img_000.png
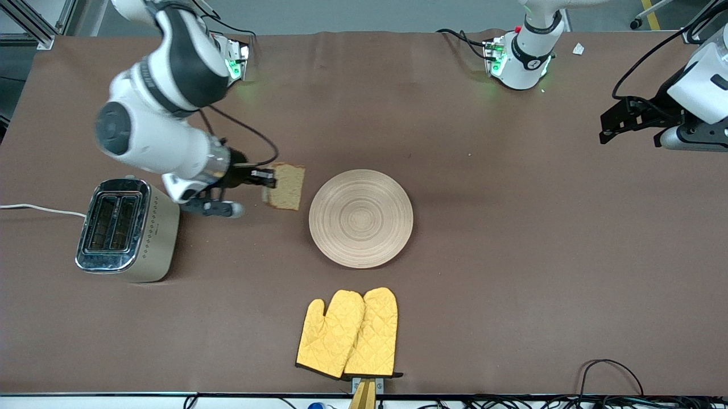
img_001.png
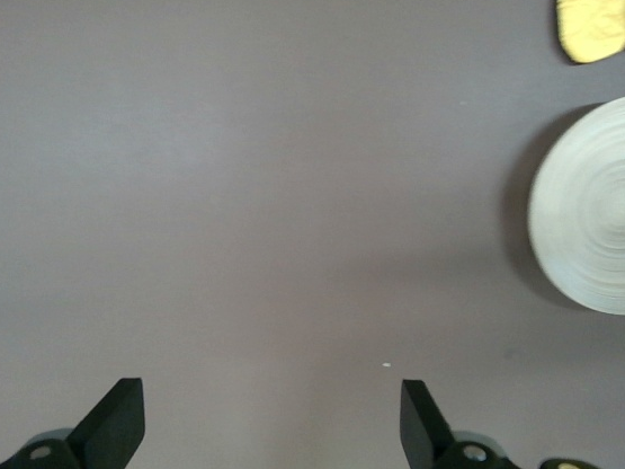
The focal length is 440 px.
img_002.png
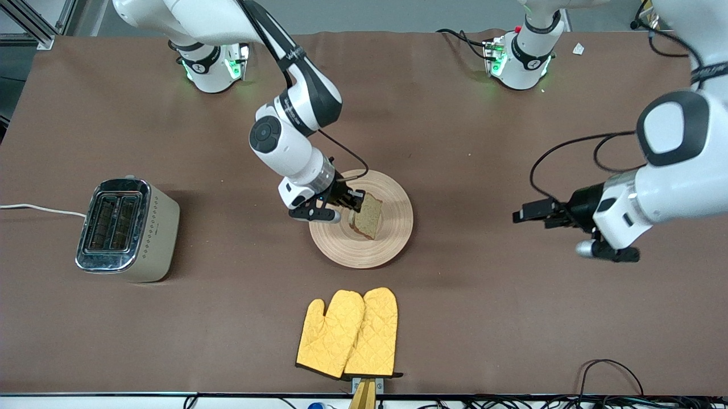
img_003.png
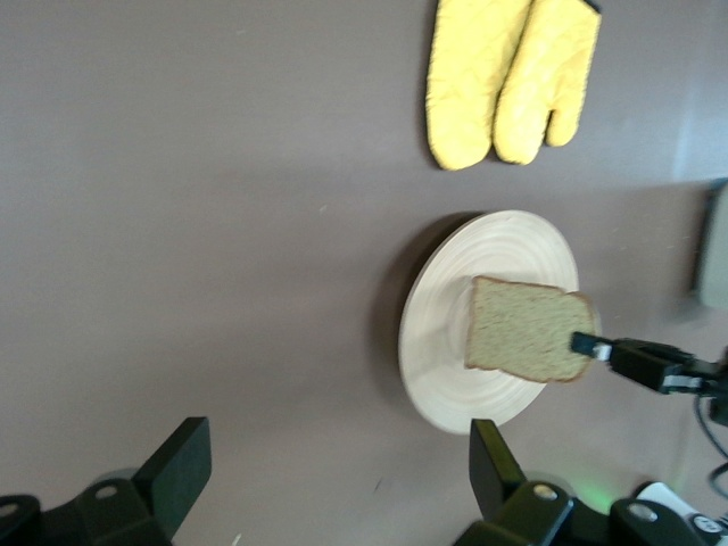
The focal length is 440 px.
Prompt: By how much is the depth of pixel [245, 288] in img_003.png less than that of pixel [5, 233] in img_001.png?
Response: 15.9 cm

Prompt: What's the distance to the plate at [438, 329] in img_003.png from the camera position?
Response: ~55.6 cm

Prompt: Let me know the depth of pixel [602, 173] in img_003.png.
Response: ~66.9 cm

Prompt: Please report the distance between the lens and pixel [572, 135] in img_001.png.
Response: ~58.1 cm

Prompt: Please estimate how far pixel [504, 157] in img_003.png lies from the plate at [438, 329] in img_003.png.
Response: ~22.9 cm

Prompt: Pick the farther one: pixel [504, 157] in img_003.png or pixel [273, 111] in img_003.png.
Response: pixel [504, 157] in img_003.png

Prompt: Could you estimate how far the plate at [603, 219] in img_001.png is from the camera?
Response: ~63.0 cm

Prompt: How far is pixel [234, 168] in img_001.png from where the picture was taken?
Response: ~60.4 cm

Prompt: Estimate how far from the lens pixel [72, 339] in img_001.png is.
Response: ~63.5 cm

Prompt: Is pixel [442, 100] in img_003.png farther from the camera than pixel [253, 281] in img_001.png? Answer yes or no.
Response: no

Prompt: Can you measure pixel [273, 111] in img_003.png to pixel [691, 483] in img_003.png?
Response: ~127.7 cm

